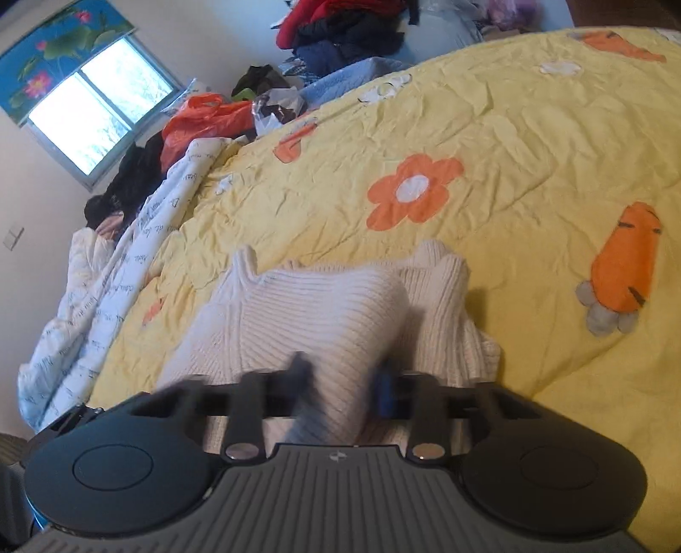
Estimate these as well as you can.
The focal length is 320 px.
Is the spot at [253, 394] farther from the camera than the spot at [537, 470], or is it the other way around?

the spot at [253, 394]

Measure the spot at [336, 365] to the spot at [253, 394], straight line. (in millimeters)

43 mm

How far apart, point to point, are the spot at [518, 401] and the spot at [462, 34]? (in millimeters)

1702 mm

